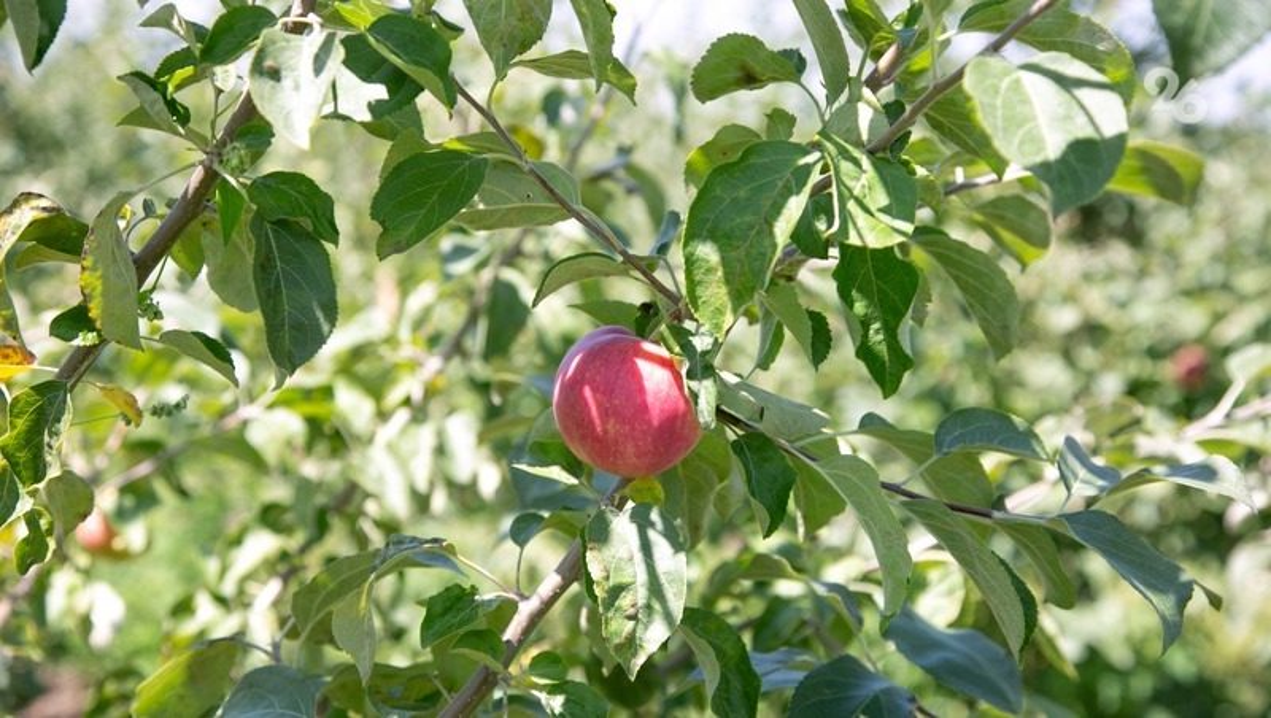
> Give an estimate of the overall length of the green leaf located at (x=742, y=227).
about 88 millimeters
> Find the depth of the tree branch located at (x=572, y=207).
about 1062 millimeters
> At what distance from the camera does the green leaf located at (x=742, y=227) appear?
about 957 millimeters
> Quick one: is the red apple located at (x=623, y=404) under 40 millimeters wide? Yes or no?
no
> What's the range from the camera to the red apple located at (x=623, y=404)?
about 1046 millimeters
